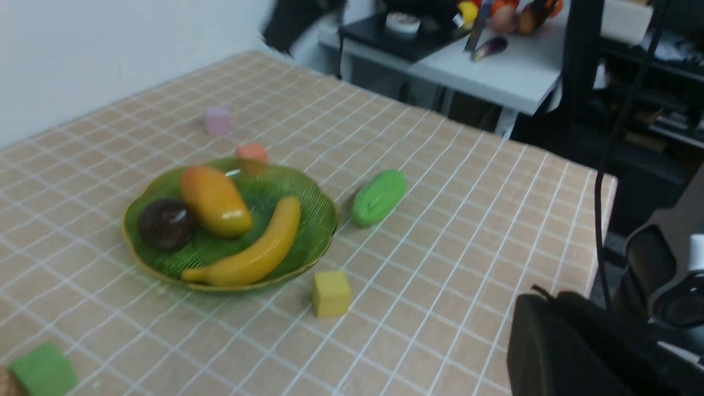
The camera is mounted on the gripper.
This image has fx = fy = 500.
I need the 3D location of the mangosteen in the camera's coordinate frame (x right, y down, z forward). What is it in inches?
(-8.4, 0.6, 22.3)
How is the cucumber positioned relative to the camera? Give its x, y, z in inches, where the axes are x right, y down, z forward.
(1.2, -0.3, 26.7)
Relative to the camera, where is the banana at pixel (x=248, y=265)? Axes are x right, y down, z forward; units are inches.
(-4.7, 2.7, 21.6)
